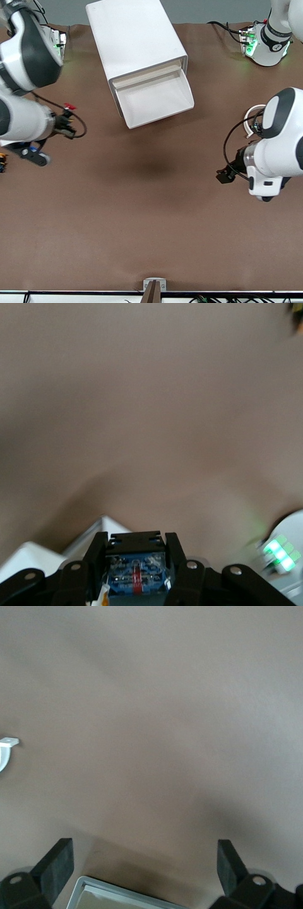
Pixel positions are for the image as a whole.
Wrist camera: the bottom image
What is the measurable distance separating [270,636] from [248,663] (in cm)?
4.1

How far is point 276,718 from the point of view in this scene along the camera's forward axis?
361 mm

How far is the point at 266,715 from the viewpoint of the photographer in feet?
1.18

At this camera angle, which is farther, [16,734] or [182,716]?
[16,734]

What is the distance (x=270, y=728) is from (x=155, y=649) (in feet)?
0.68

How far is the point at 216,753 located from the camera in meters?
0.39

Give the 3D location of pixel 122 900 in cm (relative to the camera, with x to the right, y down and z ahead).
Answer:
(-6.3, 31.7, 53.7)

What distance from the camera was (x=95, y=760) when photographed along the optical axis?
1.378ft

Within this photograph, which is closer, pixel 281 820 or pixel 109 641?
pixel 109 641

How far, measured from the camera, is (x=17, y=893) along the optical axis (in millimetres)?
96

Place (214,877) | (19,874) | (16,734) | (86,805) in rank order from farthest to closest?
(214,877), (86,805), (16,734), (19,874)

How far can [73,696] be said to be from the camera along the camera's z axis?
376 mm

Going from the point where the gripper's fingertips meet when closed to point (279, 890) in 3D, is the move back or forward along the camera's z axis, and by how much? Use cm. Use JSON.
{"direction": "back", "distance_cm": 6.1}

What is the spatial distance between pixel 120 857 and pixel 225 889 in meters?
0.42

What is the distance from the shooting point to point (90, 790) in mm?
448

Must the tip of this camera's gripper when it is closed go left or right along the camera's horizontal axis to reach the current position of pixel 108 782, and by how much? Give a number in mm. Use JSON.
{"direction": "left", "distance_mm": 72}

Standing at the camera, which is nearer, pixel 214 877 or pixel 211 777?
pixel 211 777

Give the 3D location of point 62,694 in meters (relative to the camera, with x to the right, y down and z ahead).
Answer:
(-0.135, -0.096, 0.377)

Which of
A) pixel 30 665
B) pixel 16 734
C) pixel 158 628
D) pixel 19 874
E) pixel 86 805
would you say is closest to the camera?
pixel 19 874

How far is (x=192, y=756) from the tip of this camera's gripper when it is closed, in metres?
0.26

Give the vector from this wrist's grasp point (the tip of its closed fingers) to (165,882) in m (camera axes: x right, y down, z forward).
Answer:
(0.034, 0.212, 0.370)

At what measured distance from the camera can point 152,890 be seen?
1.801 feet

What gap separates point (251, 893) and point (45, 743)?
395mm

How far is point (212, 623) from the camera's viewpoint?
1.041ft

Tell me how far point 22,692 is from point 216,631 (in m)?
0.30

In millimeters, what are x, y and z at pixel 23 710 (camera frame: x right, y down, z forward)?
(-202, -74, 394)

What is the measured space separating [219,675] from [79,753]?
255mm
